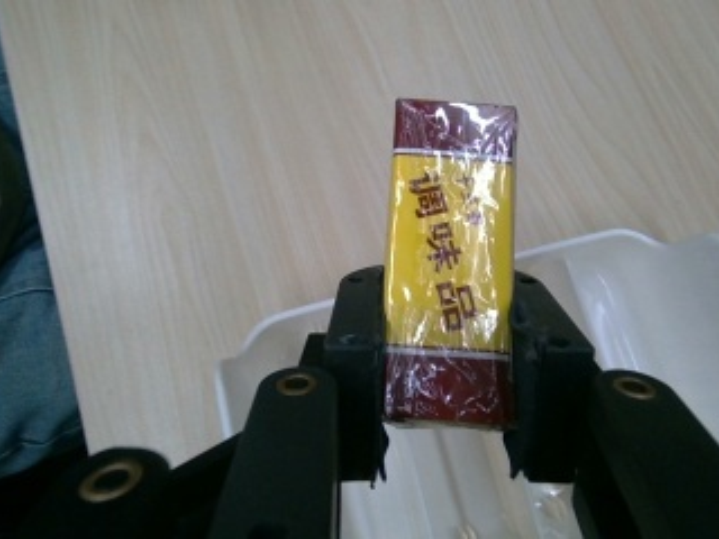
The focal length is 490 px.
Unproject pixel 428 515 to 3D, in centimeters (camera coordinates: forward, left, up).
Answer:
(26.2, -3.8, -13.4)

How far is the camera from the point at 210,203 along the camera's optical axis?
11.95 inches

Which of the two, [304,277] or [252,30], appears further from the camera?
[252,30]

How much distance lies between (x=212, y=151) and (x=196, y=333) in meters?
0.11

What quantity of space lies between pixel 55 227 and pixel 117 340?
0.260 ft

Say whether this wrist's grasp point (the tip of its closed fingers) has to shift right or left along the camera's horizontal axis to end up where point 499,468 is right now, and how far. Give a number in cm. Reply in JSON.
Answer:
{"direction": "right", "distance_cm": 6.4}

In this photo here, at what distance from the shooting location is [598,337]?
11.34 inches

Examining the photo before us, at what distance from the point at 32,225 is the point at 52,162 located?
10.9cm

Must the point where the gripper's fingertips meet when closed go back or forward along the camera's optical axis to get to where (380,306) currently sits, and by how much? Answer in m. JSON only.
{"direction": "back", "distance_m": 0.023}

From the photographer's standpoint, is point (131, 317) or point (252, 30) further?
point (252, 30)

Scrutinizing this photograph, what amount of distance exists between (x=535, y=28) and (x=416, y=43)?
89mm

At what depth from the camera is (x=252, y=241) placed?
11.75 inches

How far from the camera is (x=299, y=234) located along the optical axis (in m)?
0.30

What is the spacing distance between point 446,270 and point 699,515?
52 mm

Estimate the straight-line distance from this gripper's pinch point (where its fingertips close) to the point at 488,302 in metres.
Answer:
0.03

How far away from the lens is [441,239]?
89 millimetres

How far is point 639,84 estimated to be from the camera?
33.4 centimetres

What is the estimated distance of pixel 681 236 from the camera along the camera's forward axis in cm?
30.8

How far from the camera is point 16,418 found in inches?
14.16

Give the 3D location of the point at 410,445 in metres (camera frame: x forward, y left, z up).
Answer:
(0.271, -0.029, -0.098)

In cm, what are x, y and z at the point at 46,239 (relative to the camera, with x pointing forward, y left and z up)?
(29.5, 18.3, 1.8)

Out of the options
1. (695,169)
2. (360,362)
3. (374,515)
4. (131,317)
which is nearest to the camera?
(360,362)

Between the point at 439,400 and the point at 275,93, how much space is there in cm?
28.5

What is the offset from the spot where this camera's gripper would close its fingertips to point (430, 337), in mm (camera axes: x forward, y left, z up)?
(-26, 3, -6)

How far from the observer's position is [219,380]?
0.19 meters

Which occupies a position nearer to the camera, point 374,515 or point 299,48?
point 374,515

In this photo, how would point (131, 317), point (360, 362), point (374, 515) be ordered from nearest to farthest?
point (360, 362) < point (374, 515) < point (131, 317)
